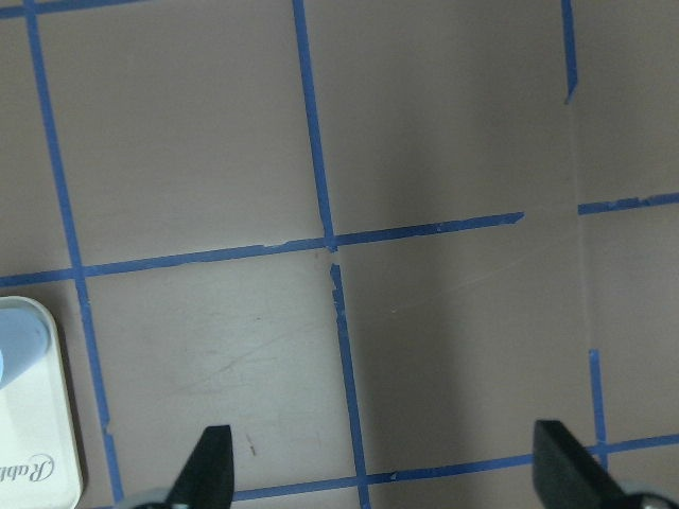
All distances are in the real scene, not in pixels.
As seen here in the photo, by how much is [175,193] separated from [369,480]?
0.338m

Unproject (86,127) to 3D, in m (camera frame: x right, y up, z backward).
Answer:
(-0.236, 0.119, -0.454)

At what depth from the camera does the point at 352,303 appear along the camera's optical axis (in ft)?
1.553

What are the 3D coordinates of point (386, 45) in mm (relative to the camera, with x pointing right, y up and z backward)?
(41, 195, -452)

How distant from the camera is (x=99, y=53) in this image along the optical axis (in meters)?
0.447

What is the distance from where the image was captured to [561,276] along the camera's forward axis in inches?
18.70

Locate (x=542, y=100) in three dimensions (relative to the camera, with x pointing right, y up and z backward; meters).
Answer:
(0.187, 0.146, -0.460)

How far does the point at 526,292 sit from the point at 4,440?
528mm

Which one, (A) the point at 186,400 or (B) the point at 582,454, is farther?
(A) the point at 186,400

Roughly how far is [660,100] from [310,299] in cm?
38.1

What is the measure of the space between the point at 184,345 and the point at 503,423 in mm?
322

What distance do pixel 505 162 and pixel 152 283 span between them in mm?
354

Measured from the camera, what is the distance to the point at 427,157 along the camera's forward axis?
46.3 centimetres

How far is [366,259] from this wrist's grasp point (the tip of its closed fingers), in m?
0.315

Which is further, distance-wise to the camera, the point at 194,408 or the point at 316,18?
the point at 194,408

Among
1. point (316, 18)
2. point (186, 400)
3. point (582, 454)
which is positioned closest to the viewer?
point (582, 454)

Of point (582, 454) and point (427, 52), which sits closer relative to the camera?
point (582, 454)

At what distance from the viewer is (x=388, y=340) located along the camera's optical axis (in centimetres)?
47.7

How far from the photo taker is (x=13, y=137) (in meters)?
0.453

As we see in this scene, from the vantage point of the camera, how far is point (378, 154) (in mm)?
461

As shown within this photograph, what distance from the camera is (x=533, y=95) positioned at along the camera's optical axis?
0.460 meters

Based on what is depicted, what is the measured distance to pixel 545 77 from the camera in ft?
1.503

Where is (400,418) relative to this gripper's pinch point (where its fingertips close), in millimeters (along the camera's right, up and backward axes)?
(45, -102, -324)

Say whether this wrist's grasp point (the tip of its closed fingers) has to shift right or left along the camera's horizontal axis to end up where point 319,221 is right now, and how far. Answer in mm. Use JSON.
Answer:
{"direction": "left", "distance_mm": 34}

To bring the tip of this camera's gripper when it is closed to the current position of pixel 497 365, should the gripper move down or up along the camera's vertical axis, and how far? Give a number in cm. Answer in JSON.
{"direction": "down", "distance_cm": 4.9}

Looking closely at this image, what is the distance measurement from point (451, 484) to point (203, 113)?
0.432 meters

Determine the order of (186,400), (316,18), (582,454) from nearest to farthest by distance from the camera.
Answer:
(582,454) < (316,18) < (186,400)
